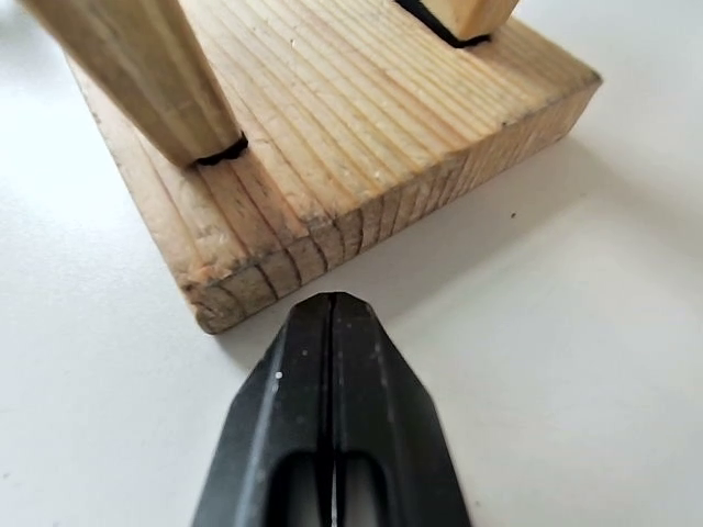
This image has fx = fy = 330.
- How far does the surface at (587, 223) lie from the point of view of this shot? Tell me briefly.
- Roughly 11.9 cm.
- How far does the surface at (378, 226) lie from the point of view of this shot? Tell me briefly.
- Roughly 10.4 cm.
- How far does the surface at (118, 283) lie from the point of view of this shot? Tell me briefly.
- Roughly 10.2 cm.
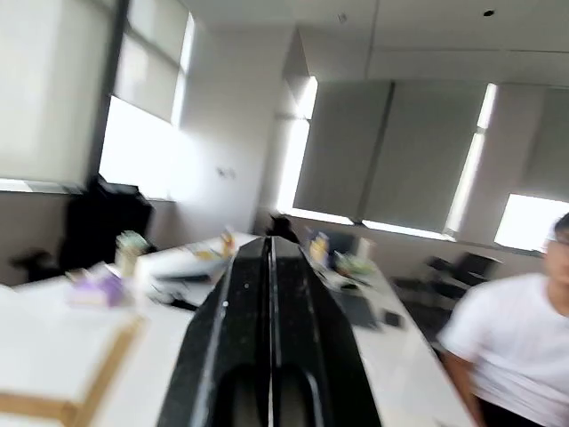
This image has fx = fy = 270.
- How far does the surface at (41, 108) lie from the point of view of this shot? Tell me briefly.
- Roughly 156.2 cm.
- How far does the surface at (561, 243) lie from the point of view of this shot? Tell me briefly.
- Roughly 71.9 cm.
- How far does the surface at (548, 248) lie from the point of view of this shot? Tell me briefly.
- Roughly 75.4 cm.
